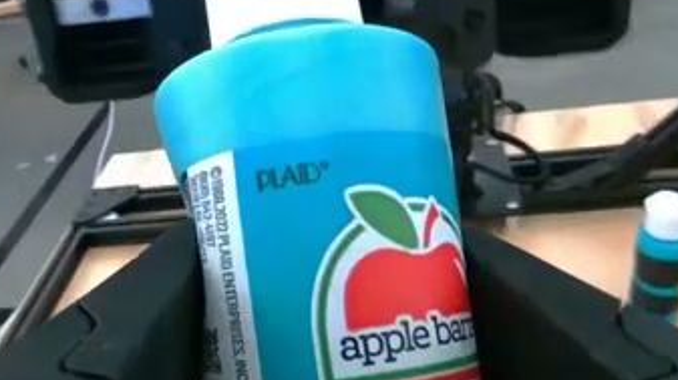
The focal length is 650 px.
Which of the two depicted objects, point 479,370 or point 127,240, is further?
point 127,240

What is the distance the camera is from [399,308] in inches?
3.35

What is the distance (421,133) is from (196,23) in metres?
0.114

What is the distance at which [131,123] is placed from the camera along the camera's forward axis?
2832 millimetres

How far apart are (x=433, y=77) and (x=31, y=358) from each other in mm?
66

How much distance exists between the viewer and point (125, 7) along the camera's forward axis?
7.76 inches

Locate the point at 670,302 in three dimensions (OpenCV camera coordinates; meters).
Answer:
(0.226, 0.076, 0.476)

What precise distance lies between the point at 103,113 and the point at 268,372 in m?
3.083

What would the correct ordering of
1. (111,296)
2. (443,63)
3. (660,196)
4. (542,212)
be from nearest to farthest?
(111,296) → (443,63) → (660,196) → (542,212)

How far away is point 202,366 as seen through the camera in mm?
92

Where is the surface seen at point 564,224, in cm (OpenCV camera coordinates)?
(19.4, 2.9, 59.2)

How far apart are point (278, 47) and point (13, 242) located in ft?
7.875

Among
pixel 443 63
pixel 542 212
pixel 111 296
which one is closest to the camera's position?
pixel 111 296

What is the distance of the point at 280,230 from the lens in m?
0.085

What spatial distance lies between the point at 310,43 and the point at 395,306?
0.036 metres

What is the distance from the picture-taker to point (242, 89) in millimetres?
86

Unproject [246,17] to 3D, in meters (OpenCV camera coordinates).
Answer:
(-0.014, -0.027, 0.099)

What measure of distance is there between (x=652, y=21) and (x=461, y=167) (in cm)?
271.6

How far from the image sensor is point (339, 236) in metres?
0.085

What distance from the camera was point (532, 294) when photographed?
3.20 inches

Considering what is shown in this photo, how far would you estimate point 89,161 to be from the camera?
258.2 cm

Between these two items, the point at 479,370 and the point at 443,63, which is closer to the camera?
the point at 479,370

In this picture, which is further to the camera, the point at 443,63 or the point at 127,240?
the point at 127,240
